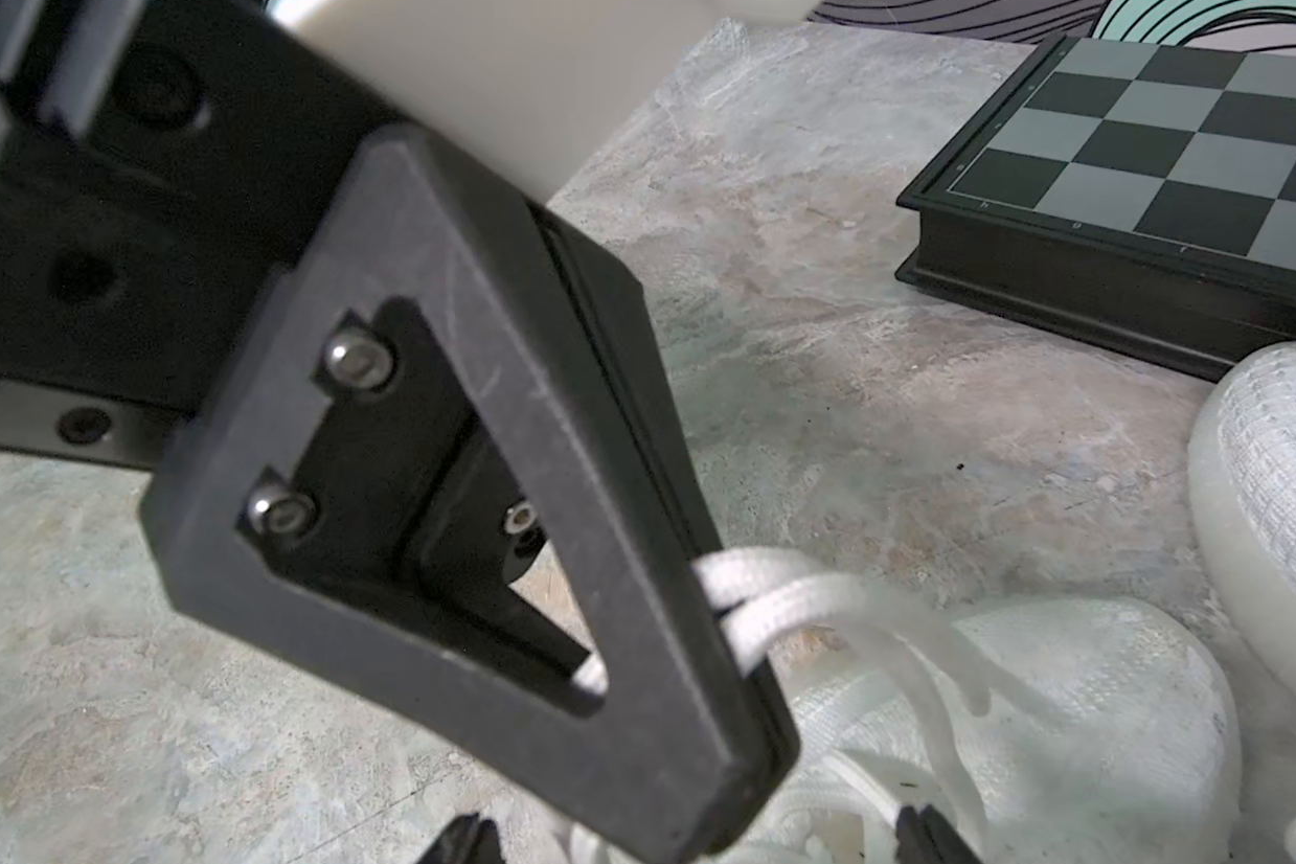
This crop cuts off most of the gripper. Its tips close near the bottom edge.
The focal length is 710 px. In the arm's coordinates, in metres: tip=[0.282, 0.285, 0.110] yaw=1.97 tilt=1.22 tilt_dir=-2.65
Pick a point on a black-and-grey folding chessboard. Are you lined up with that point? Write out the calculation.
Black-and-grey folding chessboard: at (1190, 206)
Spot straight below the gripper: (686, 846)
Offset right in the picture ≈ 0.172 m
Offset up in the picture ≈ 0.210 m
Picture right, in the arm's axes = (cos(yaw), sin(yaw)) = (cos(1.97), sin(1.97)) = (-0.389, 0.921)
Picture up, in the arm's axes = (-sin(yaw), cos(yaw)) = (-0.921, -0.389)
Move = offset right × picture right + offset up × picture up = 0.172 × (-0.389, 0.921) + 0.210 × (-0.921, -0.389) = (-0.260, 0.077) m
Goal = tip + move = (0.282, 0.285) + (-0.260, 0.077) = (0.022, 0.362) m
Distance to move = √((-0.260)² + 0.077²) = 0.271 m
Lined up (within 0.02 m)? 0.271 ≥ 0.02, so no
